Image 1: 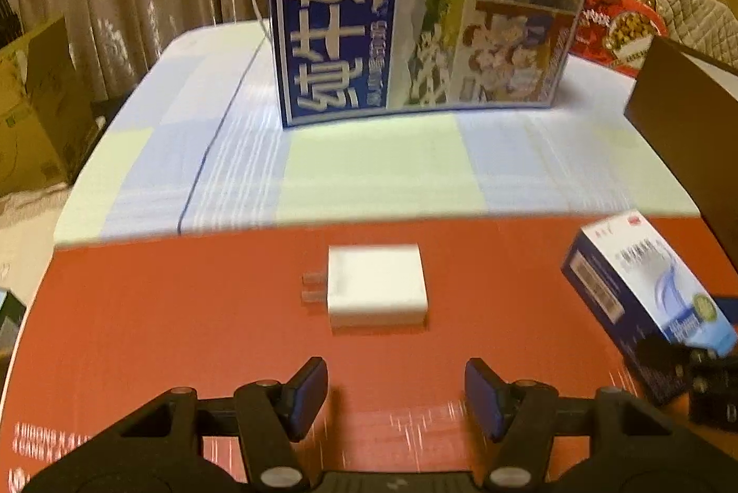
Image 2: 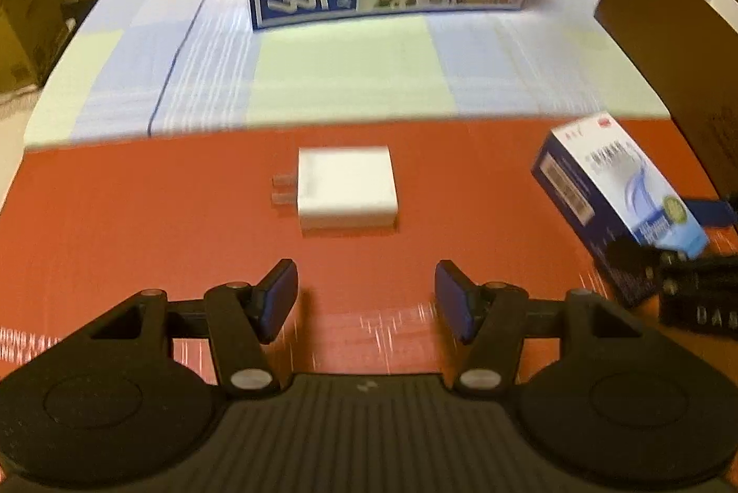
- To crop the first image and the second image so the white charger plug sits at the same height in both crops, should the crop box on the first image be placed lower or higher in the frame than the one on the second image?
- Lower
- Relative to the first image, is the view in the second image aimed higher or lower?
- Lower
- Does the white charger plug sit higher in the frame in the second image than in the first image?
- Yes
